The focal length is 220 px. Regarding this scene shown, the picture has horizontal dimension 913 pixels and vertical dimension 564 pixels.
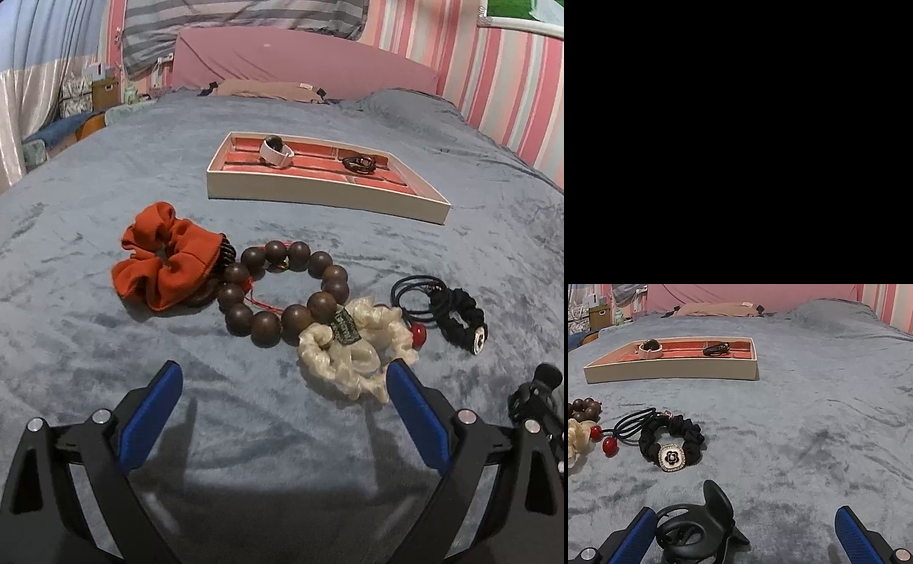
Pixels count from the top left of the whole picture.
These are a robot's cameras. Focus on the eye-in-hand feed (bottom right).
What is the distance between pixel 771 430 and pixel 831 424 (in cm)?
7.8

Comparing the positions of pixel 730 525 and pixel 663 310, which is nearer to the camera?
pixel 730 525

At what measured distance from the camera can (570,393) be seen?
1.040 ft

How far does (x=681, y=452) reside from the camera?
182 millimetres

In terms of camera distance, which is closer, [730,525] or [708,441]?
[730,525]

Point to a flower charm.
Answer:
(672,457)

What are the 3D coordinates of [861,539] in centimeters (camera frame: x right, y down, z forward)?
(5.2, 4.8, 7.3)

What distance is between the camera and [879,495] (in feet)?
0.529

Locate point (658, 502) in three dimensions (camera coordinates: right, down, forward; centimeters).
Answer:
(-6.1, 5.8, 14.6)

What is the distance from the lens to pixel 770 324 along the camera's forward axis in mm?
1162

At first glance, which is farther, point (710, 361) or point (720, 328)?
point (720, 328)

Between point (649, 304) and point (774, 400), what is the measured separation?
2.094m

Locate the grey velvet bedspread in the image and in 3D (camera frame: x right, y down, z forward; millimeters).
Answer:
(849, 453), at (116, 29, 209)

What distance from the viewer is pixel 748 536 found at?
0.129 metres

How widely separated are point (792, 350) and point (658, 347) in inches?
14.52

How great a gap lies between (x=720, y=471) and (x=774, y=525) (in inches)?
2.63

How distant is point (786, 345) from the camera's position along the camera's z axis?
0.658 meters

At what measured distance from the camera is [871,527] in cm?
13.3

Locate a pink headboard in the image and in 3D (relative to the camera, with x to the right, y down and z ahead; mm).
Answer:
[751, 284], at (92, -1282, 1695)

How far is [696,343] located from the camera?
547 mm
